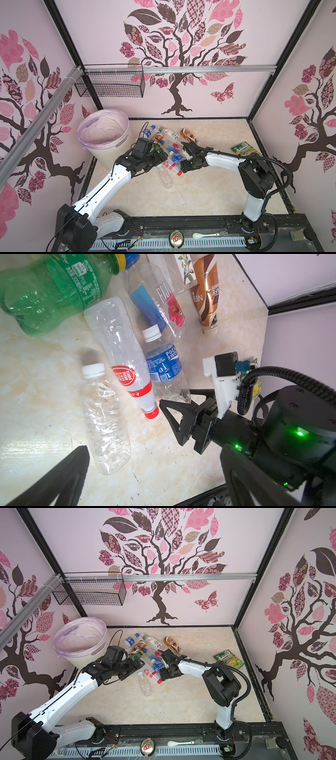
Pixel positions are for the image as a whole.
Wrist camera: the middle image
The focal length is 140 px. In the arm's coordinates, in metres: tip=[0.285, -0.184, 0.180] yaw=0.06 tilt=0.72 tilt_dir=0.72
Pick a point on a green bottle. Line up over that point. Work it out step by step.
Green bottle: at (43, 295)
Spot straight below the gripper: (93, 402)
Offset right in the picture ~ -0.059 m
Offset up in the picture ~ 0.124 m
Picture right, in the arm's axes = (cos(yaw), sin(yaw)) = (cos(0.06), sin(0.06)) = (0.998, 0.060)
Picture up, in the arm's axes = (-sin(yaw), cos(yaw)) = (-0.060, 0.998)
Move = offset right * picture right + offset up * picture up = -0.059 * (0.998, 0.060) + 0.124 * (-0.060, 0.998) = (-0.066, 0.120) m
Target = tip + move = (0.285, -0.184) + (-0.066, 0.120) = (0.219, -0.064) m
Length of the move = sqrt((-0.066)**2 + 0.120**2) = 0.137 m
Lined up before moving (within 0.02 m)? 0.137 >= 0.02, so no
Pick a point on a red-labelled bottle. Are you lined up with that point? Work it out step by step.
Red-labelled bottle: at (131, 376)
Spot straight below the gripper: (93, 402)
Offset right in the picture ~ 0.045 m
Offset up in the picture ~ 0.042 m
Picture right, in the arm's axes = (cos(yaw), sin(yaw)) = (cos(0.06), sin(0.06)) = (0.998, 0.060)
Picture up, in the arm's axes = (-sin(yaw), cos(yaw)) = (-0.060, 0.998)
Move = offset right * picture right + offset up * picture up = 0.045 * (0.998, 0.060) + 0.042 * (-0.060, 0.998) = (0.042, 0.045) m
Target = tip + move = (0.285, -0.184) + (0.042, 0.045) = (0.327, -0.139) m
Length of the move = sqrt(0.042**2 + 0.045**2) = 0.062 m
Lined up (within 0.02 m)? 0.062 >= 0.02, so no
